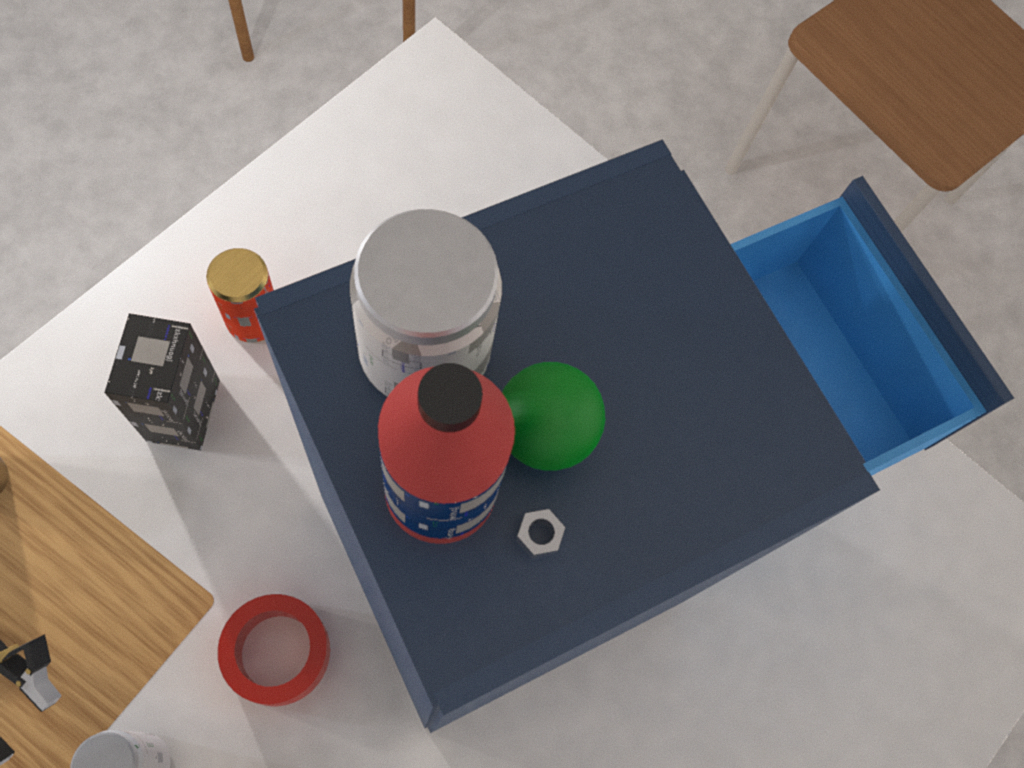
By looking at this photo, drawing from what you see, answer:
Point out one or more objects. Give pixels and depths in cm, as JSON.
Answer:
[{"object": "box", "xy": [163, 381], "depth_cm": 98.5}, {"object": "nut", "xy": [547, 521], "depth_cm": 60.8}]

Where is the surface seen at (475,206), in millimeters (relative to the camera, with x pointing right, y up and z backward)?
(-47, 229, -1278)

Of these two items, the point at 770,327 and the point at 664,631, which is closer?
the point at 770,327

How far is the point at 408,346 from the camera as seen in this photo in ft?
1.799

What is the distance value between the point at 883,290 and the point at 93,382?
34.28 inches

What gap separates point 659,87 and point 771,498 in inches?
76.83

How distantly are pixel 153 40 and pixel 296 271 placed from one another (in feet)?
4.624

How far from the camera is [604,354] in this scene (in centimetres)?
66.2

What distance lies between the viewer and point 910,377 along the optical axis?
97.8cm

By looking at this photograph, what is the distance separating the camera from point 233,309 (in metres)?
1.093

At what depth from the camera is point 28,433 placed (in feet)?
3.681

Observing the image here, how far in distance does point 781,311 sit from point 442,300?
24.08 inches

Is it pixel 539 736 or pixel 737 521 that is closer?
pixel 737 521

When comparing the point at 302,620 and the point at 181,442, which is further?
the point at 181,442

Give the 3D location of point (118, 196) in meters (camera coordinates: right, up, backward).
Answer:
(-0.863, 0.411, -2.174)

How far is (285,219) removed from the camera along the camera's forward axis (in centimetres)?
124.6

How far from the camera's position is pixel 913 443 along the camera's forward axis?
89.0cm

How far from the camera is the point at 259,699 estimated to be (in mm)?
1001
